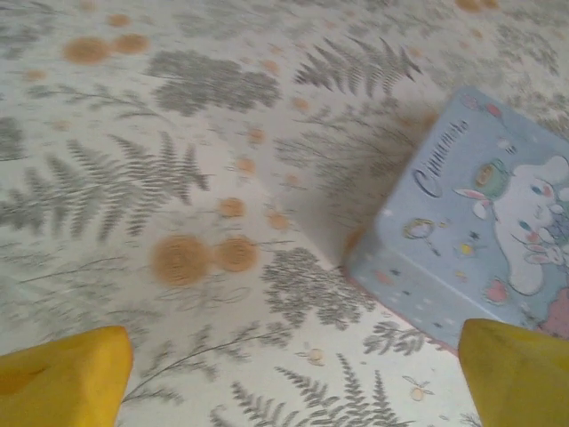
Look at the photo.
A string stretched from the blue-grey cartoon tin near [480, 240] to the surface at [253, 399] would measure 171 millimeters.
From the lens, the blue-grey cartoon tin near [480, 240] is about 209 millimeters away.
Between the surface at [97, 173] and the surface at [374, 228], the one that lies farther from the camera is the surface at [97, 173].
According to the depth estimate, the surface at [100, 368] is 82 millimeters from the camera.
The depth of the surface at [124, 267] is 242 millimeters.
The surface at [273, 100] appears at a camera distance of 341 millimeters.
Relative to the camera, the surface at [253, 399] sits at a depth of 215 millimeters.
